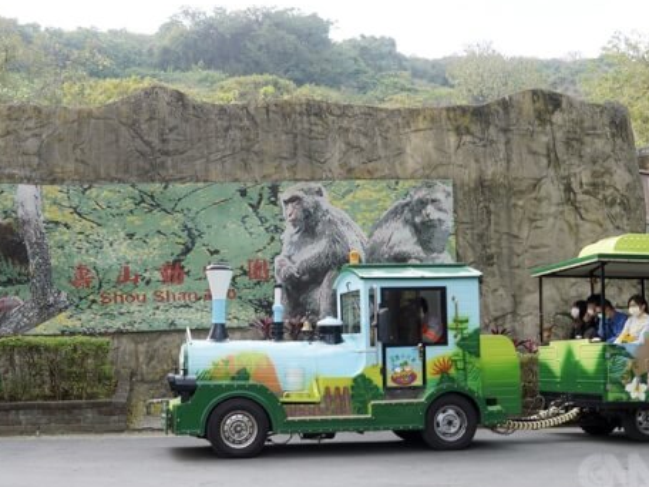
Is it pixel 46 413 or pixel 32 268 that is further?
pixel 32 268

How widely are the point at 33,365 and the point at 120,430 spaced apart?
1.67 metres

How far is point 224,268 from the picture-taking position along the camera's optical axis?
11999mm

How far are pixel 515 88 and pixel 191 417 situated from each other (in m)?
52.3

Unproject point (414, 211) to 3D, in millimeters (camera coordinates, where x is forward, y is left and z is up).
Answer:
(18622, -1752, 620)

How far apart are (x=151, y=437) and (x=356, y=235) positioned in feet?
20.7

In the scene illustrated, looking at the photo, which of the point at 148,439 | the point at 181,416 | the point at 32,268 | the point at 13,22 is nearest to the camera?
the point at 181,416

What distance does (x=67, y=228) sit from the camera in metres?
17.6

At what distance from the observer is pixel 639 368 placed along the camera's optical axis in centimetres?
1222

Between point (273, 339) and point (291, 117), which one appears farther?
point (291, 117)

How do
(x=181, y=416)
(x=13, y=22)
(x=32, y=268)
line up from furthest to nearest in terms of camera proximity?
(x=13, y=22) > (x=32, y=268) > (x=181, y=416)

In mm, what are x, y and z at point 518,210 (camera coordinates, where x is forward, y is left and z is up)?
(19169, -3879, 667)

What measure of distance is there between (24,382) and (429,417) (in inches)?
255

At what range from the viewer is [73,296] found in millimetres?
17383

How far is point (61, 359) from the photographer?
14517 millimetres

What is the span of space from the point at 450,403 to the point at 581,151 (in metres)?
9.76

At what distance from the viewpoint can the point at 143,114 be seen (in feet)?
60.7

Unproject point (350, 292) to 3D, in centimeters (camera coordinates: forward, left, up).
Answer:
(1184, -33, -61)

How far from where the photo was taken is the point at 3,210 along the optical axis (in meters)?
17.5

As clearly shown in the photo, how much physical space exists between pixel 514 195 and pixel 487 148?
1.09 metres

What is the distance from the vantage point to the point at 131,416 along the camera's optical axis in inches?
598

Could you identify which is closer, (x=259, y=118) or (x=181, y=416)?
(x=181, y=416)

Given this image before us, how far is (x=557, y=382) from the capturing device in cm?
1332
